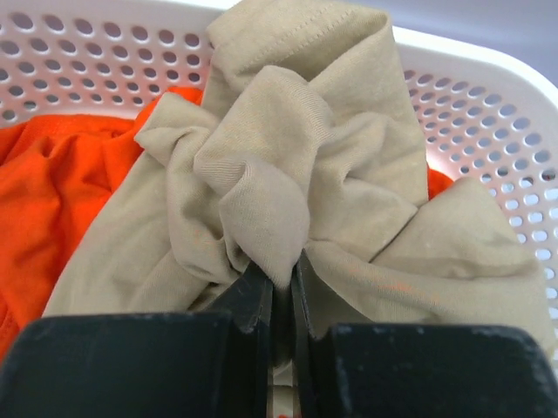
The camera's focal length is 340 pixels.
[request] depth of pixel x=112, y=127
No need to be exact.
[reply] 189 mm.
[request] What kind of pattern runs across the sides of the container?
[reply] The sides are covered in rows of small rounded holes.
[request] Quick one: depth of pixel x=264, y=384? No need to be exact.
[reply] 61 mm.
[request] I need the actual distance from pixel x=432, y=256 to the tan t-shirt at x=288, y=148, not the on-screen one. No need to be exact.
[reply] 90 mm.
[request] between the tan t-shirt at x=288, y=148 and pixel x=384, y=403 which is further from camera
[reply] The tan t-shirt at x=288, y=148.
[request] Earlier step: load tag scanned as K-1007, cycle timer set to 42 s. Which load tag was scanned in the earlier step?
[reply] K-1007
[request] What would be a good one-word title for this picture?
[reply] Laundry
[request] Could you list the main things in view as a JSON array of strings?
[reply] ["tan cloth", "orange cloth", "white perforated basket", "black gripper fingers"]
